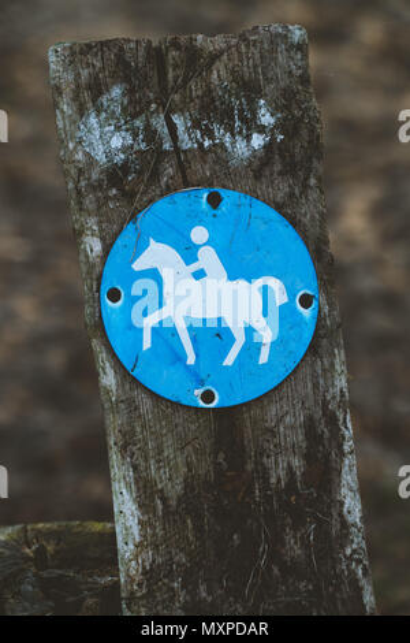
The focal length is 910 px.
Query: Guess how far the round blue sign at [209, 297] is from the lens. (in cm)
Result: Close to 37.7 cm.
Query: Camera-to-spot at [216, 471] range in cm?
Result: Its depth is about 37.7 cm.
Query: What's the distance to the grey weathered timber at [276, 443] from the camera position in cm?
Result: 38.1 cm or so.
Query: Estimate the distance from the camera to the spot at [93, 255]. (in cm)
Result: I'd estimate 38.0 cm.
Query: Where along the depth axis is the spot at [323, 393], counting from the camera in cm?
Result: Maybe 38.5 cm.
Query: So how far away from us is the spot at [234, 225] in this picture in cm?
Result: Estimated at 37.8 cm.
